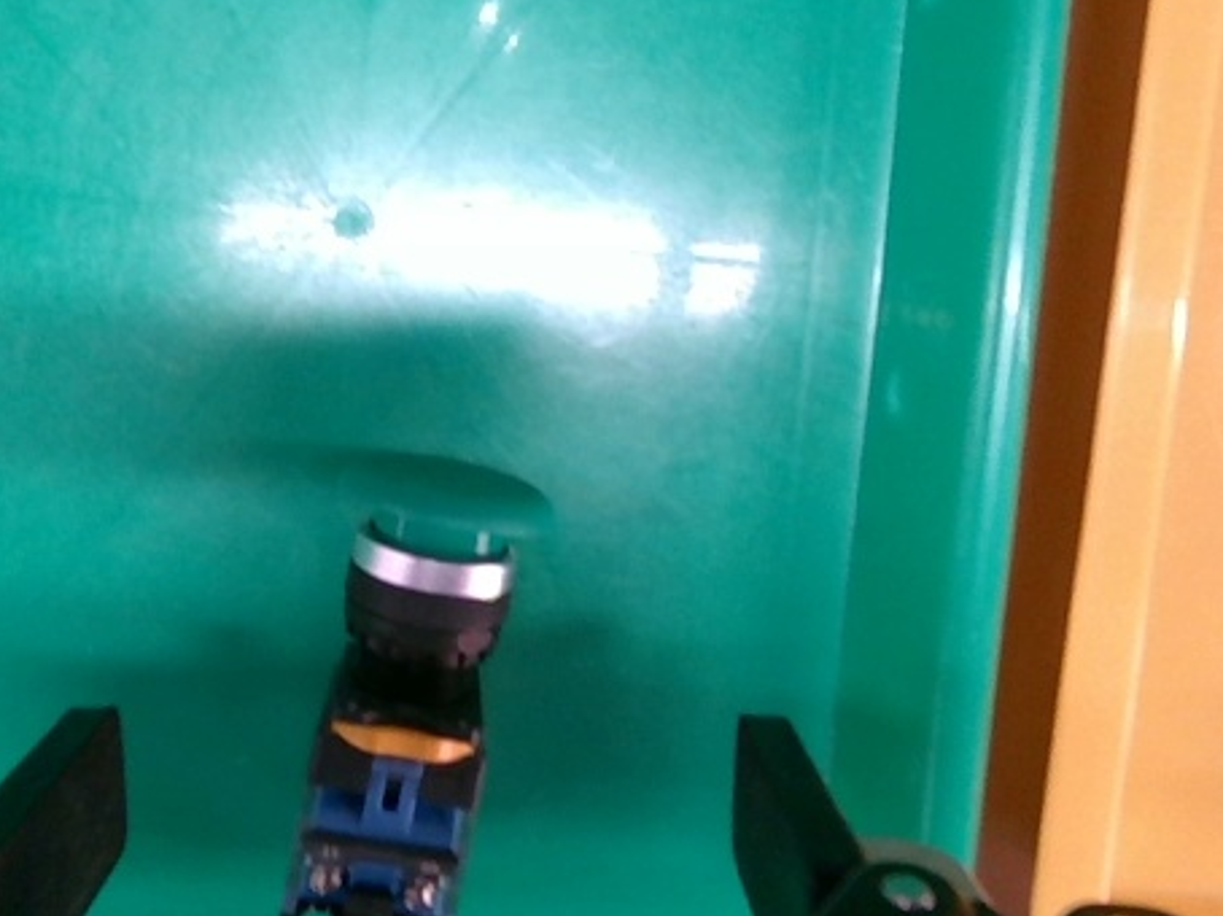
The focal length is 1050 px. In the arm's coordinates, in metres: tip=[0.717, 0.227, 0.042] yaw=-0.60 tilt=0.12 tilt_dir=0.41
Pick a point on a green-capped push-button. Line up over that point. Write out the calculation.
Green-capped push-button: at (416, 723)
Spot straight below the gripper: (438, 713)
Offset right in the picture ≈ -0.004 m
Offset up in the picture ≈ -0.001 m
Picture right, in the arm's axes = (cos(yaw), sin(yaw)) = (cos(-0.60), sin(-0.60)) = (0.825, -0.565)
Picture up, in the arm's axes = (-sin(yaw), cos(yaw)) = (0.565, 0.825)
Move = offset right × picture right + offset up × picture up = -0.004 × (0.825, -0.565) + (-0.001) × (0.565, 0.825) = (-0.004, 0.001) m
Target = tip + move = (0.717, 0.227) + (-0.004, 0.001) = (0.713, 0.228) m
Length of the move = √((-0.004)² + 0.001²) = 0.004 m
Lined up already (within 0.02 m)? 0.004 < 0.02, so yes
